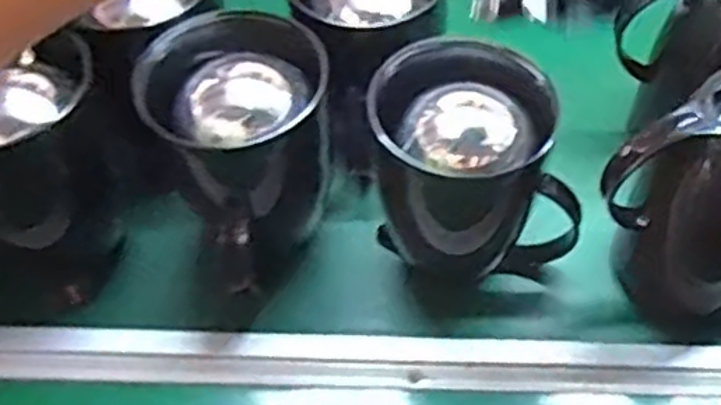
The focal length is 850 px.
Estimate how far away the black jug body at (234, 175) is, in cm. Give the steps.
Opposite edges: (246, 9), (246, 306)
Physical size: about 22.6 cm
Size in pixels = 306 - 9 = 297 px
Depth = focal length * physical size / size in pixels = 850 * 22.6 / 297 = 64.7 cm
